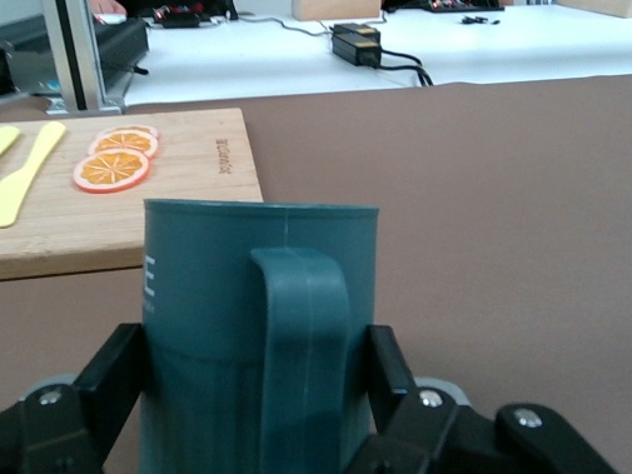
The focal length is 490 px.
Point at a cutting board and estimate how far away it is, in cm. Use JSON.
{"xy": [70, 230], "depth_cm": 30.4}
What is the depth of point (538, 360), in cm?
23.0
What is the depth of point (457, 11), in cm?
122.2
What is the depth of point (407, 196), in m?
0.372
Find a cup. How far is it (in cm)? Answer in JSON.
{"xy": [259, 289], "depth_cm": 12.2}
